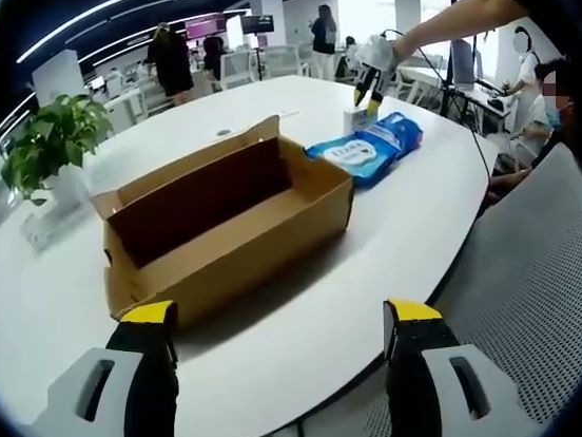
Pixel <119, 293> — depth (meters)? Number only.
0.165
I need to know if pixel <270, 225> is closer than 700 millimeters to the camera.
yes
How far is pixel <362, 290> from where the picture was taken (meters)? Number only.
0.241
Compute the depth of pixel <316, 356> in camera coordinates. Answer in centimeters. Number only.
19.4
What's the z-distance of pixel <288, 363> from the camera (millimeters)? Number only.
190
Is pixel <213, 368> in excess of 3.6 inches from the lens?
yes
